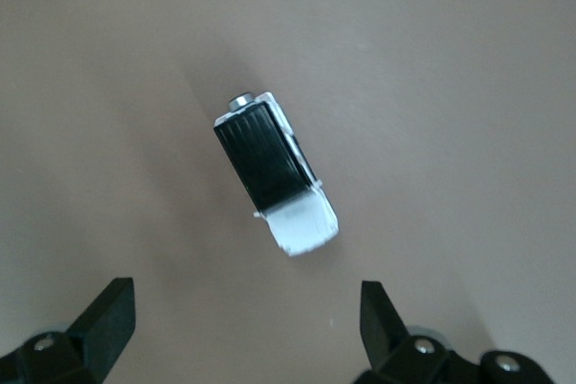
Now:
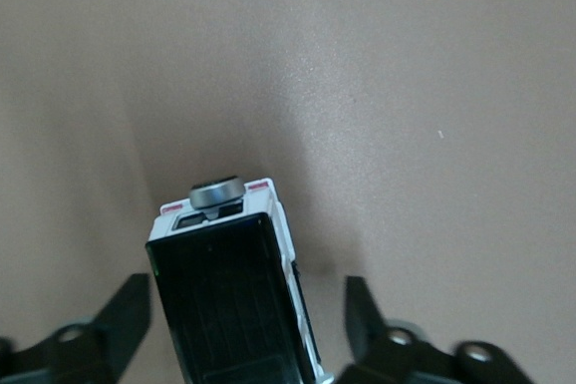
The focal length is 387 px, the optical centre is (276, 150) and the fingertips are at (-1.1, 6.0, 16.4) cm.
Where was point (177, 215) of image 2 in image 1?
[225, 120]
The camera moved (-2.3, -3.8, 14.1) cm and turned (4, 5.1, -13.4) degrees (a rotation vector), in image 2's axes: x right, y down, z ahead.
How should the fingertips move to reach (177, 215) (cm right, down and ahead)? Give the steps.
Same point in image 1: (225, 120)
Lens distortion: small
Corrected for the turn = (225, 120) rotated by (-4, -5.1, 13.4) degrees = (195, 131)
Parallax in y = 131 - 215 = -84 px
Pixels from centre = 131 - 150 = -19 px
Depth = (focal length * move down - pixels from centre * move ahead) / parallax = (387 * (-3.8) - (-19) * 14.1) / (-84) = (-1470.6 - (-267.9)) / (-84) = -1202.7 / (-84) = 14.3 cm
Right of the camera = (x - centre x) * depth / focal length = (177 - 276) * 14.3 / 387 = -3.7 cm
Down from the camera = (y - centre y) * depth / focal length = (215 - 150) * 14.3 / 387 = 2.4 cm
Offset = (right, down, depth) - fingertips = (-3.7, 2.4, 14.3) - (-1.1, 6.0, 16.4) = (-2.6, -3.6, -2.1) cm
Between the fingers? no
